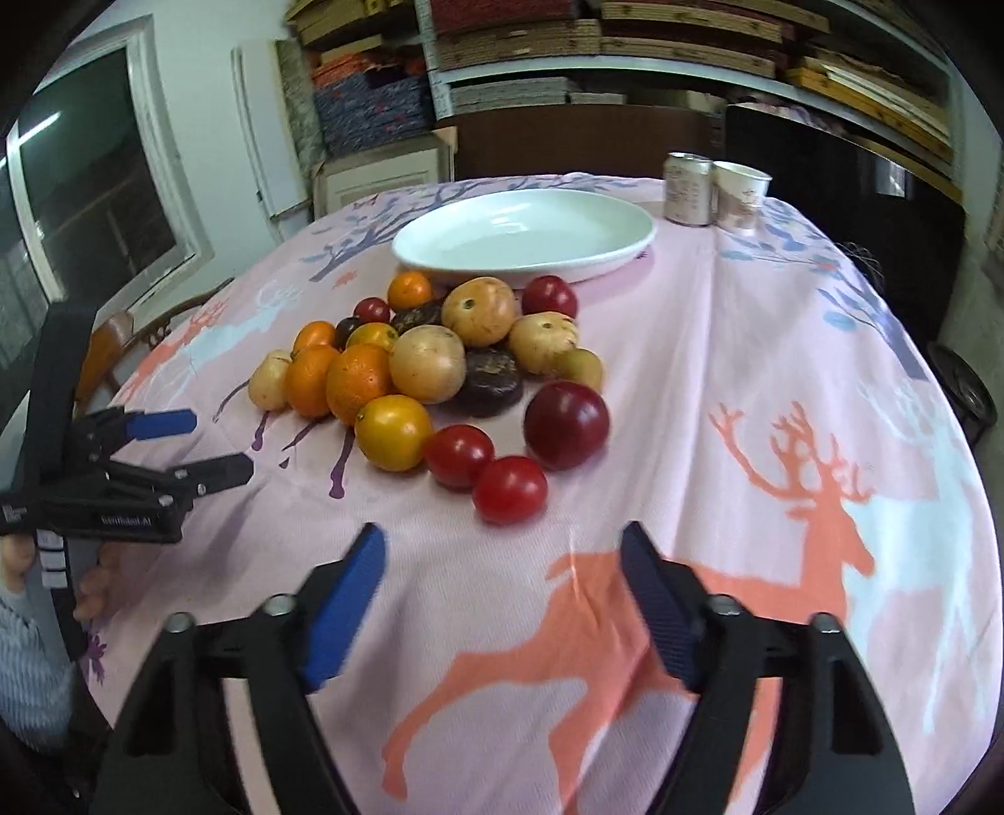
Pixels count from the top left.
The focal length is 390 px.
Operator: How wide is the red tomato from the gripper's point of view? (Unit: inches) Just the number.
Robot: 1.3
Operator: The dark red plum or the empty white plate, farther from camera?
Robot: empty white plate
Operator: How wide is the dark red plum, so I know how far to open the claw? (Unit: inches) Just the number.
Robot: 1.6
Operator: Between the red tomato at (510, 489) and the dark red plum at (565, 427), how far is it? (Unit: inches) Just the number.
Robot: 1.4
